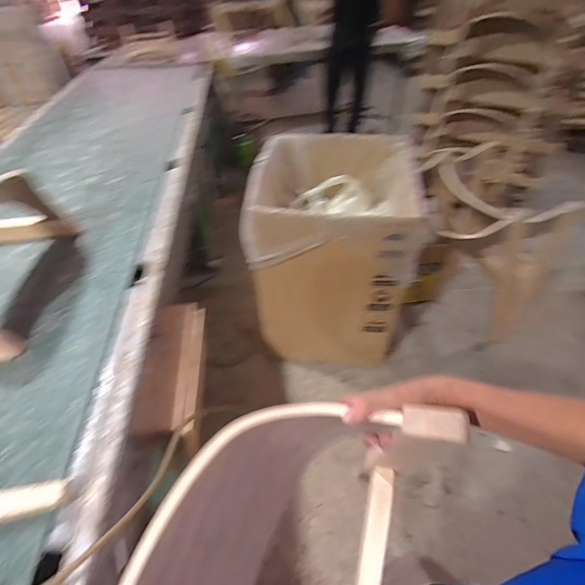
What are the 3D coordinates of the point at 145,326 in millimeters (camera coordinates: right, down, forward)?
(-362, 83, 854)

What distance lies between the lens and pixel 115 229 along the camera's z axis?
112.2 centimetres

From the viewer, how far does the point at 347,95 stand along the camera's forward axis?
8.344 feet

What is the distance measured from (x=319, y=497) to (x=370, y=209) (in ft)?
3.646

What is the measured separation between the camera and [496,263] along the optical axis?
139.7 centimetres

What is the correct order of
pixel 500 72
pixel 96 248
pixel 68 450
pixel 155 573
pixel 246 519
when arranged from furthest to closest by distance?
pixel 500 72
pixel 96 248
pixel 68 450
pixel 246 519
pixel 155 573

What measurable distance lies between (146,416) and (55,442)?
226 millimetres

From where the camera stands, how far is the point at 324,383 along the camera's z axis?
4.803 feet

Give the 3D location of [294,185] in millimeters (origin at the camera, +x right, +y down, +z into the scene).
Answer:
(9, -461, 1510)

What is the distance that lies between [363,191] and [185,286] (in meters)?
0.940

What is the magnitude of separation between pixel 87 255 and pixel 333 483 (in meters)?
1.108

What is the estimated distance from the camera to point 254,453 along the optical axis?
0.396 metres

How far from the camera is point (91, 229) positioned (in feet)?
3.726

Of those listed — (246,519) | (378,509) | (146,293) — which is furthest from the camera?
(146,293)

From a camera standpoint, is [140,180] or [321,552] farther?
[140,180]

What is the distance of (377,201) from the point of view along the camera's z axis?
1409 millimetres

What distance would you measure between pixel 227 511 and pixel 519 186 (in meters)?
2.475

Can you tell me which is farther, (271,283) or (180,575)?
(271,283)

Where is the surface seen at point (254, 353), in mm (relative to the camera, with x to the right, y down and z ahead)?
(-165, 263, 1494)

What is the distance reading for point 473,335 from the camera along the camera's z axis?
1.604m

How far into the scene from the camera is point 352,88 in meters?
2.501

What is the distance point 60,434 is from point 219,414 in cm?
40.5

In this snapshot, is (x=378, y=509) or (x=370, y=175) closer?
(x=378, y=509)
